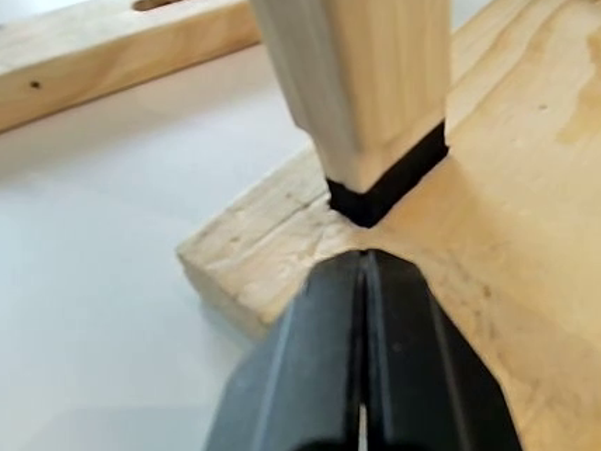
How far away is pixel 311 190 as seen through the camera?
117mm

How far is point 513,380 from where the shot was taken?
0.264 feet

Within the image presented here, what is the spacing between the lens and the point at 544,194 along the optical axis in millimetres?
106

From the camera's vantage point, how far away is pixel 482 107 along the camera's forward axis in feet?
0.429

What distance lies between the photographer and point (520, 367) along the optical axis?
0.081 metres

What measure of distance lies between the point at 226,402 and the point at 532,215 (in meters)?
0.085

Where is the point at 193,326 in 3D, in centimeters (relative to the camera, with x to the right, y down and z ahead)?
(-2.8, 2.7, 11.6)

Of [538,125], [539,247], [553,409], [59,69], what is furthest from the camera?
[59,69]

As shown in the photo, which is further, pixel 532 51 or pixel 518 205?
pixel 532 51

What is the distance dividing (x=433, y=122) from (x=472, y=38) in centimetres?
7.3

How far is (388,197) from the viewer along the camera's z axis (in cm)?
10.8

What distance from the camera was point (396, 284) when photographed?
78mm

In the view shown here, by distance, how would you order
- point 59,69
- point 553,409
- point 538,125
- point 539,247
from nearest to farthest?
point 553,409 < point 539,247 < point 538,125 < point 59,69

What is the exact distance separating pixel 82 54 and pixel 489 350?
17.4 centimetres

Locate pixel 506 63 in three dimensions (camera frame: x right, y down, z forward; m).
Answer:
(0.071, -0.056, 0.144)

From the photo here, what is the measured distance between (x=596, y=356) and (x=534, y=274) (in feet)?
0.069

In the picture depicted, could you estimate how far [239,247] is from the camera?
11.2cm

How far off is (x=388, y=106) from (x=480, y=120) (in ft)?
0.159

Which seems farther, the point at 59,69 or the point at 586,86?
the point at 59,69

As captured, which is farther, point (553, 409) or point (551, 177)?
point (551, 177)

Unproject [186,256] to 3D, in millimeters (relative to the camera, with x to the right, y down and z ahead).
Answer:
(-30, 8, 115)

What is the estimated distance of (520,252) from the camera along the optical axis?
97 mm

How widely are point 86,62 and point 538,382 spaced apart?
7.28 inches
